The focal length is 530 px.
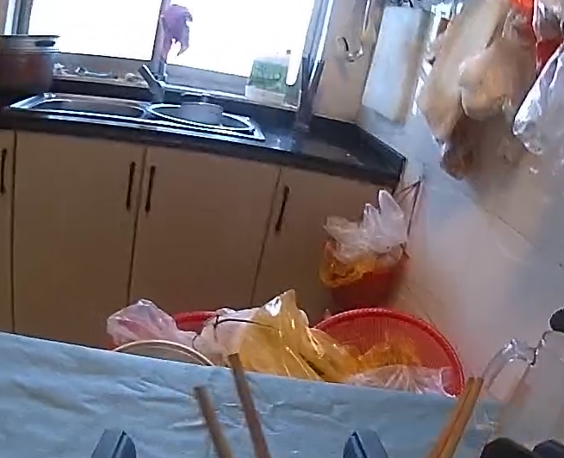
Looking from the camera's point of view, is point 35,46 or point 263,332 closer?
point 263,332

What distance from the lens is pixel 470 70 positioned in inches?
36.34

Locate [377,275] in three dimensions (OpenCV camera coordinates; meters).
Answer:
(0.239, 0.112, 1.309)

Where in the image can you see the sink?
(139, 112)

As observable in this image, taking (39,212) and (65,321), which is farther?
(65,321)

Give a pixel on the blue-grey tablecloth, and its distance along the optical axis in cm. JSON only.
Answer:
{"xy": [5, 423], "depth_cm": 39.1}

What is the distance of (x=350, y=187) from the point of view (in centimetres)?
146.4

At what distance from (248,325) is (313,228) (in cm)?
64.2

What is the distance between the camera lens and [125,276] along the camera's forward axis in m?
1.48

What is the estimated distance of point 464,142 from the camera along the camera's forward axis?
105.2 cm

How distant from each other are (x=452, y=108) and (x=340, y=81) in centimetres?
89.4

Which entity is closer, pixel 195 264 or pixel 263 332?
pixel 263 332

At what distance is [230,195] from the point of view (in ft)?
4.71

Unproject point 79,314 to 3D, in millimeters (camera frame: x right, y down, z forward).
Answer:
(-610, 249, 1501)

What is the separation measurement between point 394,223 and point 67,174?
0.86m

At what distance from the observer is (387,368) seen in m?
0.93

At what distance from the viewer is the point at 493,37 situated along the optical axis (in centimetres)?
90.1

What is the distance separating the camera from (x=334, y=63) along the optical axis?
1.82 meters

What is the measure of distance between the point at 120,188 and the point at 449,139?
0.85 m
